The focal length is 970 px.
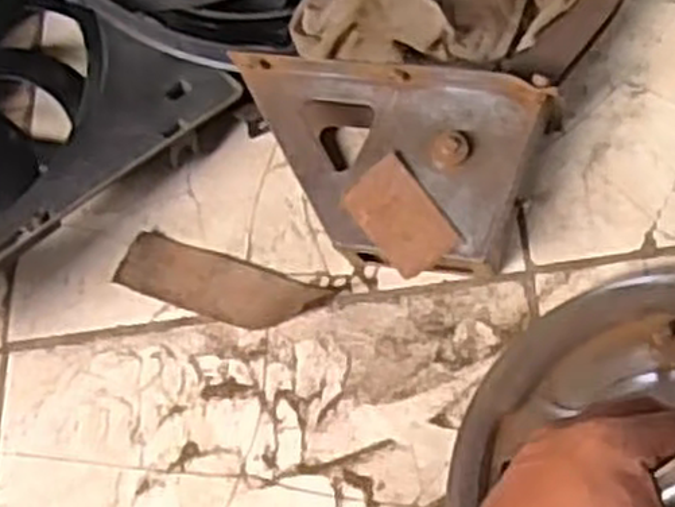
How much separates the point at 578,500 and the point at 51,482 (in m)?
0.493

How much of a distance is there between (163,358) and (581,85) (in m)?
0.386

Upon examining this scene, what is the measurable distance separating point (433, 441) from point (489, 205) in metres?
0.170

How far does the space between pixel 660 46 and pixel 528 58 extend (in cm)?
13.6

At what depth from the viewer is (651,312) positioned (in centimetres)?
65.2

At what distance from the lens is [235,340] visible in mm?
749

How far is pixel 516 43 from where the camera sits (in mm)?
718

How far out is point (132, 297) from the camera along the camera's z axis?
0.770 metres

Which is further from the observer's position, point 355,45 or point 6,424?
point 6,424

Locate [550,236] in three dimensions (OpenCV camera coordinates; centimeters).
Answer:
(16.2, -1.2, 72.7)

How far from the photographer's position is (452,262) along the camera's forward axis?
2.230ft

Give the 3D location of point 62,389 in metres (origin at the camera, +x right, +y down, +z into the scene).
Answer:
(-0.198, 0.098, 0.764)

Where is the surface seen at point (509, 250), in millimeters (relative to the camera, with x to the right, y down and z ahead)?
(131, -2, 728)

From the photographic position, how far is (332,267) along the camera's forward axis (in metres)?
0.754

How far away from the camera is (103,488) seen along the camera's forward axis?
72.5 centimetres

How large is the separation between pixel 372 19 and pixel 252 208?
0.188 meters

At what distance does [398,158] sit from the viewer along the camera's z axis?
70.1 centimetres

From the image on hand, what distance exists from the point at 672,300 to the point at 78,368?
1.438 feet

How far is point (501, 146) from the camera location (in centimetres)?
68.4
